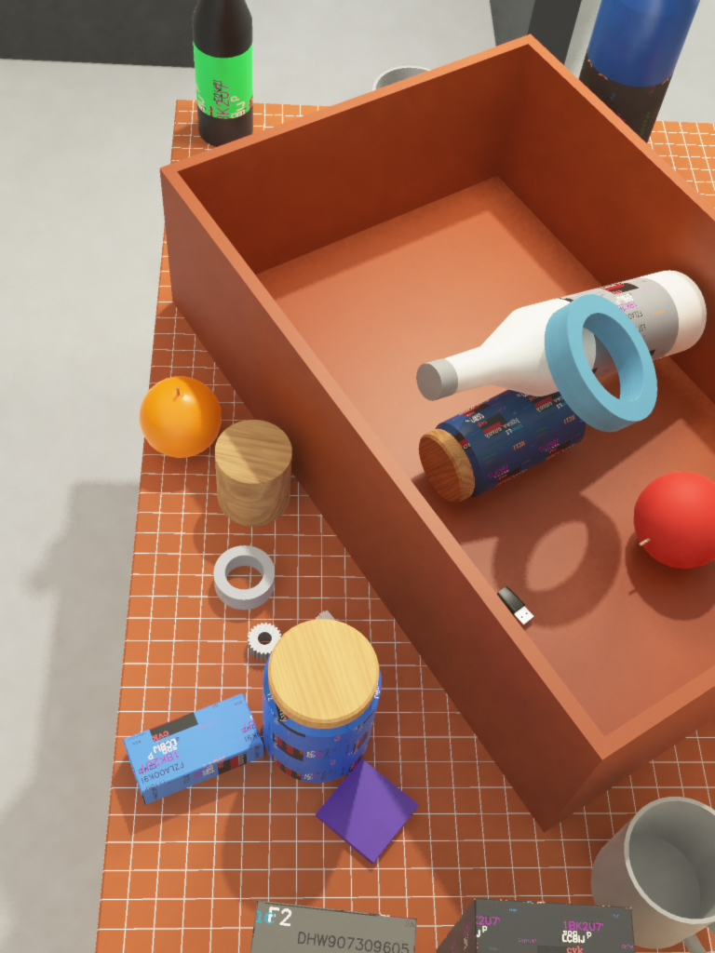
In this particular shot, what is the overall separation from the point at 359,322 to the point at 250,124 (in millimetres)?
286

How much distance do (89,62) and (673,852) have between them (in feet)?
6.26

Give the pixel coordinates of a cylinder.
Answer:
(253,472)

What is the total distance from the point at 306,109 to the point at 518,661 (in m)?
0.76

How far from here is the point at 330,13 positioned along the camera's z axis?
2343 millimetres

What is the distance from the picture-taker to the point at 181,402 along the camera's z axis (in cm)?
94.9

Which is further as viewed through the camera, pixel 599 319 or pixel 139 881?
pixel 599 319

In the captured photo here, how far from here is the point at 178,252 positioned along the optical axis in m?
1.01

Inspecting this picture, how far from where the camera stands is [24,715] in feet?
4.88

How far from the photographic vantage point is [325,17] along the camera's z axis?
7.661ft

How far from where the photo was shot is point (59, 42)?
2.16 meters

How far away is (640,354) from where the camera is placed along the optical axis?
907 millimetres

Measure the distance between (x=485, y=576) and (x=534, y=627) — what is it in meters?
0.06

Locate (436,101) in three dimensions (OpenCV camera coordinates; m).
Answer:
(0.075, -0.358, 1.068)

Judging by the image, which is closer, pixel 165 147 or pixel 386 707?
pixel 386 707

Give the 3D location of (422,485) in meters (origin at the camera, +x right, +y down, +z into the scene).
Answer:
(0.058, 0.008, 0.997)

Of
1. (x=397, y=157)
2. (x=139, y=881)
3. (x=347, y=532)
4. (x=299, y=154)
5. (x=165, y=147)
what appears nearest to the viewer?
(x=139, y=881)

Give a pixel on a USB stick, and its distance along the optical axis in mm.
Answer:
(515, 606), 927 mm

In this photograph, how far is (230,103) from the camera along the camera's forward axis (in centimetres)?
116.7
